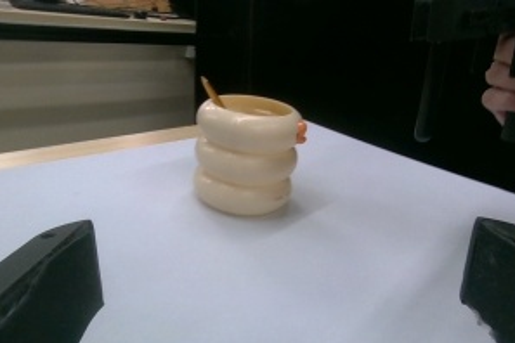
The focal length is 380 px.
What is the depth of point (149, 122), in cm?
185.2
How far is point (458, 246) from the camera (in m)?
0.366
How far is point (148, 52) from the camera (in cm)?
169.3
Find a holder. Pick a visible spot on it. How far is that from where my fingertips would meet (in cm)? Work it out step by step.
Where the fingertips would meet: pixel (274, 233), depth ≈ 11.4 cm
Holder: pixel (247, 156), depth ≈ 33.6 cm
Forward = object depth − fingertip depth = 33.6 − 11.4 = 22.2 cm
Right of the fingertips ≈ -0.6 cm
Down from the fingertips ≈ -5.4 cm
Total distance = √(forward² + right² + down²) = √(22.2² + (-0.6)² + (-5.4)²) = 22.9 cm
